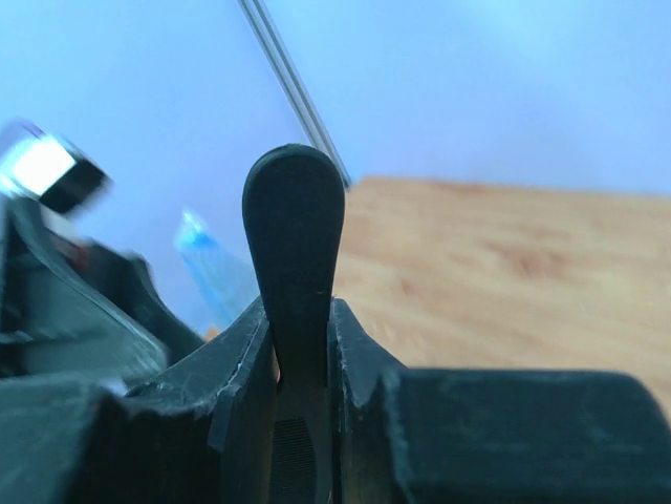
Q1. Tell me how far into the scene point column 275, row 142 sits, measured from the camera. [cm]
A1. 87.3

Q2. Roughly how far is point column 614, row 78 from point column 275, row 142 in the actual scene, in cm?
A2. 56.4

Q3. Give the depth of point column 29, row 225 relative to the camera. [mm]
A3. 220

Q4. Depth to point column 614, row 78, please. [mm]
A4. 512

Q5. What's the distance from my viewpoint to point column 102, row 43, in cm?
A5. 64.8

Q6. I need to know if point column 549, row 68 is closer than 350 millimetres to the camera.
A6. no

